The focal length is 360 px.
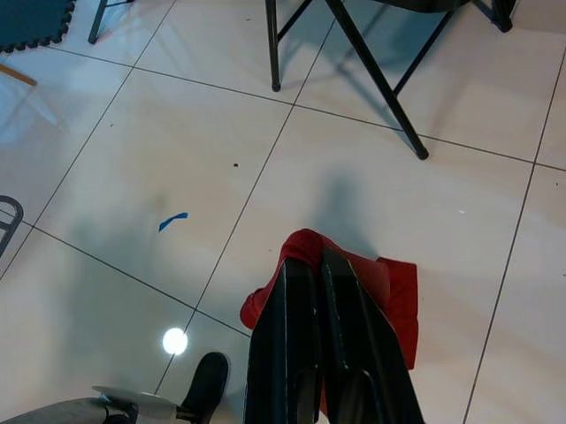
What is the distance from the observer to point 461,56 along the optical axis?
84.5 centimetres

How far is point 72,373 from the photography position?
0.823 meters

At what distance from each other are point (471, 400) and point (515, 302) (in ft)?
0.631

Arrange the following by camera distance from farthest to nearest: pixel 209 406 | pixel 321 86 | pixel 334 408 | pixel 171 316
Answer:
pixel 321 86 → pixel 171 316 → pixel 209 406 → pixel 334 408

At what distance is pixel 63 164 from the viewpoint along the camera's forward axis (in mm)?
1030

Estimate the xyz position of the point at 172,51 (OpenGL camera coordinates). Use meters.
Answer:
(-0.332, 0.483, -1.077)

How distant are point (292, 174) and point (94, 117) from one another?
2.135 ft

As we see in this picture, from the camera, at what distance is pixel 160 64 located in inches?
42.18

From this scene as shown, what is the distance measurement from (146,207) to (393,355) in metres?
0.930

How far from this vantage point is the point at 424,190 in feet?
2.487

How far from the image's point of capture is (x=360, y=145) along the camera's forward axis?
2.730 feet

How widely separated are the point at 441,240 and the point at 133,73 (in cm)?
98.4

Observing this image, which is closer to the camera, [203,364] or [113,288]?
[203,364]

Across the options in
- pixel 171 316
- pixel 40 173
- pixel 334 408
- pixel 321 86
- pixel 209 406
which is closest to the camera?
pixel 334 408

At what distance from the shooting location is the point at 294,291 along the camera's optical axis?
8.0cm

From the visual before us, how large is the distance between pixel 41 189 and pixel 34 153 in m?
0.133

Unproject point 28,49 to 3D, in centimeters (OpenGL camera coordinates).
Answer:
(-86.1, 54.9, -120.6)

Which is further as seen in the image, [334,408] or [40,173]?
[40,173]

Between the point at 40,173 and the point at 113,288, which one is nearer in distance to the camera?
the point at 113,288

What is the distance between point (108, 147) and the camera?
1.013 metres

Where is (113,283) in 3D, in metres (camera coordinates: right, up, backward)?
(-0.413, -0.182, -0.872)

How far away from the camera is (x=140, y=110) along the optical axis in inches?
40.51

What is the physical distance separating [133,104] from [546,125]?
104.6cm
